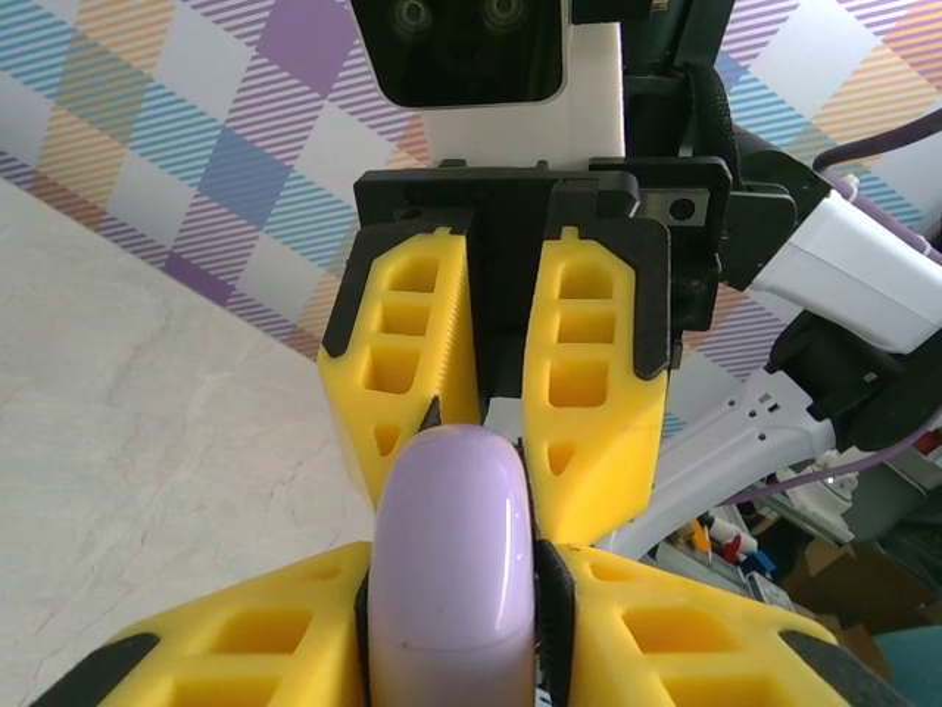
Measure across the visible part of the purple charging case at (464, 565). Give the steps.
Real size ≈ 1.9 cm
Edges: (371, 565), (533, 565)
Apparent size = 533 - 371 = 162 px
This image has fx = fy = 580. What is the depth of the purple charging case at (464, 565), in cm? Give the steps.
Distance from the camera = focal length * real size / apparent size = 580 * 1.9 / 162 = 6.8 cm
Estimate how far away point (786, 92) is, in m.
0.588
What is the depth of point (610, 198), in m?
0.126
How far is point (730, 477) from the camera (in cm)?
42.1
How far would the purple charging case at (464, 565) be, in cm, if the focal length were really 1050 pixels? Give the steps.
Distance from the camera = focal length * real size / apparent size = 1050 * 1.9 / 162 = 12.3 cm
